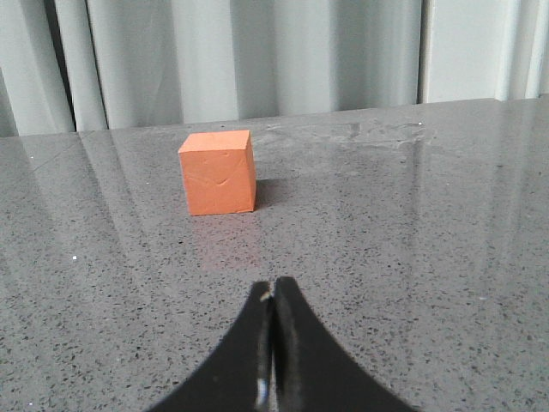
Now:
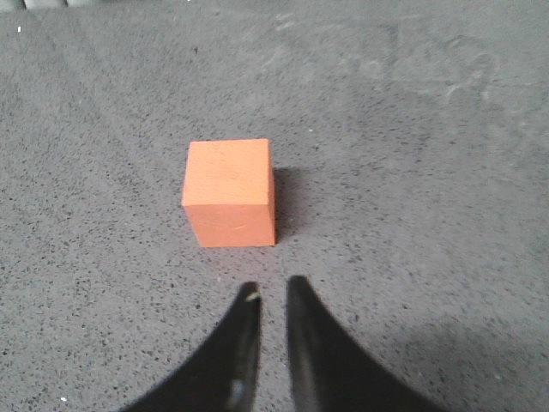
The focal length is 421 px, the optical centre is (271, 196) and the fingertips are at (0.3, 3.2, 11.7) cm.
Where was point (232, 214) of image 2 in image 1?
[216, 164]
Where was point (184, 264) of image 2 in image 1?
[172, 224]
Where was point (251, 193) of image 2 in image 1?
[233, 145]
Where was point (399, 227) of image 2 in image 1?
[359, 198]
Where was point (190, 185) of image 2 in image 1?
[186, 145]
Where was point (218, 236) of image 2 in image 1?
[204, 197]
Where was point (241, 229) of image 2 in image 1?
[224, 186]
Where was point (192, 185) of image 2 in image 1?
[187, 145]
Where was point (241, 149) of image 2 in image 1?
[229, 134]
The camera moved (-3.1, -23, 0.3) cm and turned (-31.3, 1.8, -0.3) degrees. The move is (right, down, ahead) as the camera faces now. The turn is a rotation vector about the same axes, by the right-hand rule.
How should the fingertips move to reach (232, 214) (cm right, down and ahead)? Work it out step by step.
In image 1: (216, 164)
Lens distortion: small
With the camera's turn undone = (216, 164) rotated by (31.3, -1.8, 0.3) degrees = (189, -107)
Parallax in y = -107 − 214 = -321 px
Pixels from centre = -107 − 196 = -303 px
Depth = (focal length × move down − pixels from centre × move ahead) ÷ parallax = (421 × (-23) − (-303) × 0.3) ÷ (-321) = (-9683 − (-90.9)) ÷ (-321) = -9592.1 ÷ (-321) = 29.9 cm
Right of the camera = (x − centre x) × depth ÷ focal length = (232 − 271) × 29.9 ÷ 421 = -2.8 cm
Down from the camera = (y − centre y) × depth ÷ focal length = (214 − 196) × 29.9 ÷ 421 = 1.3 cm
Offset = (right, down, depth) − fingertips = (-2.8, 1.3, 29.9) − (0.3, 3.2, 11.7) = (-3.1, -1.9, 18.2) cm
Is that point where the fingertips would close? no
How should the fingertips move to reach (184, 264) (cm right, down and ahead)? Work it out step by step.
In image 1: (172, 224)
Lens distortion: small
With the camera's turn undone = (172, 224) rotated by (31.3, -1.8, 0.3) degrees = (145, -25)
Parallax in y = -25 − 264 = -289 px
Pixels from centre = -25 − 196 = -221 px
Depth = (focal length × move down − pixels from centre × move ahead) ÷ parallax = (421 × (-23) − (-221) × 0.3) ÷ (-289) = (-9683 − (-66.3)) ÷ (-289) = -9616.7 ÷ (-289) = 33.3 cm
Right of the camera = (x − centre x) × depth ÷ focal length = (184 − 271) × 33.3 ÷ 421 = -6.9 cm
Down from the camera = (y − centre y) × depth ÷ focal length = (264 − 196) × 33.3 ÷ 421 = 5.4 cm
Offset = (right, down, depth) − fingertips = (-6.9, 5.4, 33.3) − (0.3, 3.2, 11.7) = (-7.2, 2.2, 21.6) cm
Is that point where the fingertips would close? no
